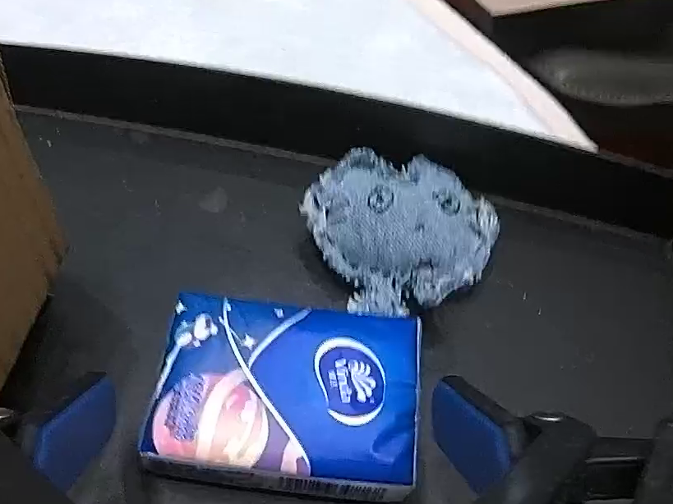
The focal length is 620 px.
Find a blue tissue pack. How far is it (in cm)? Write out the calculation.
Location: (291, 392)
Edge pixels: (157, 383), (419, 412)
Span in pixels = sqrt((419 - 157)**2 + (412 - 383)**2) = 264 px
Actual span ~ 7.0 cm
Depth = focal length * actual span / span in pixels = 620 * 7.0 / 264 = 16.4 cm
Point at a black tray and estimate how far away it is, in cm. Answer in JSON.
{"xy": [545, 268], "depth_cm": 20.9}
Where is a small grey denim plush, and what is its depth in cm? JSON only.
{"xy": [402, 223], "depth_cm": 19.7}
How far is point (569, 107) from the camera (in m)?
0.348
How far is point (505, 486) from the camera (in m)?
0.071
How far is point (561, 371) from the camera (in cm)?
18.3
